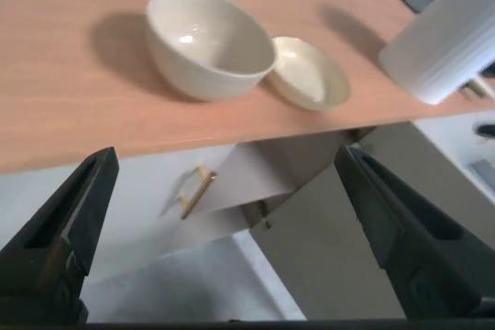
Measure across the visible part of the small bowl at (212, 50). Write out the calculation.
Physical size ≈ 13.6 cm
Edge pixels: (149, 50), (274, 50)
Apparent size = 274 - 149 = 125 px
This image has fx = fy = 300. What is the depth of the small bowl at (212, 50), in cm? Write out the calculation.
Depth = focal length * physical size / apparent size = 300 * 13.6 / 125 = 32.6 cm
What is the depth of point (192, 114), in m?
0.299
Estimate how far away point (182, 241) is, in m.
0.909
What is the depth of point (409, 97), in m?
0.554
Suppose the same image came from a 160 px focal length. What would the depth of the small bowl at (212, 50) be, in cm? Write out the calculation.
Depth = focal length * physical size / apparent size = 160 * 13.6 / 125 = 17.4 cm
